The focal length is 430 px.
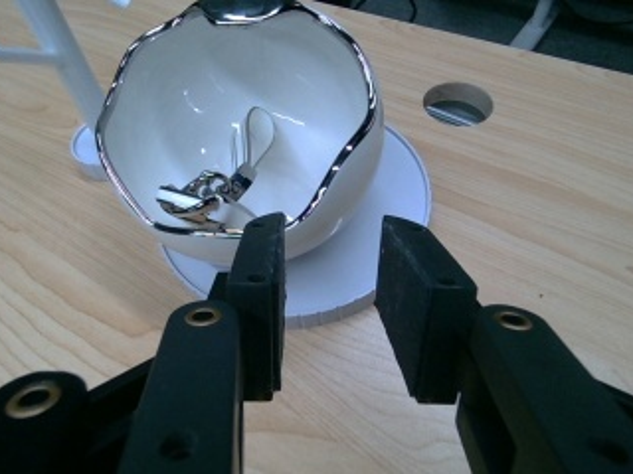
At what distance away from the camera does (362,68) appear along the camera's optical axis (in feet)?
0.619

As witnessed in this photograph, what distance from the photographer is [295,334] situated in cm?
22.7

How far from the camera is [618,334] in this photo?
219 millimetres

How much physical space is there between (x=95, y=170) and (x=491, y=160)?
26.9 cm

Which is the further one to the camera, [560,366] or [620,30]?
[620,30]

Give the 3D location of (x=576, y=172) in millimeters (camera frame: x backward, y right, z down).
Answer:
(-279, 165, -41)

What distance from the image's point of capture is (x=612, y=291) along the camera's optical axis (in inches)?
9.15

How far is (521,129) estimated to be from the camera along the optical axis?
30.3 centimetres

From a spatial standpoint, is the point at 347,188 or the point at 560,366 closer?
the point at 560,366

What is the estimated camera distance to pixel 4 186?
0.989 ft

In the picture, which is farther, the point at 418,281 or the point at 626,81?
the point at 626,81

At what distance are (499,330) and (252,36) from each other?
20.2 centimetres

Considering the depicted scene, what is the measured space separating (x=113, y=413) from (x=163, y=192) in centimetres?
12.9

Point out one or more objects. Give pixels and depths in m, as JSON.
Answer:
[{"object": "bowl", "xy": [242, 127], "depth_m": 0.245}]

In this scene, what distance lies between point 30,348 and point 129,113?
141mm

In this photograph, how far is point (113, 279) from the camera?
0.252 metres

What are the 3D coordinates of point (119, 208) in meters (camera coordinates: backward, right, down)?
(-0.283, -0.133, -0.019)

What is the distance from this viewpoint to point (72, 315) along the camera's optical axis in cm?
24.0
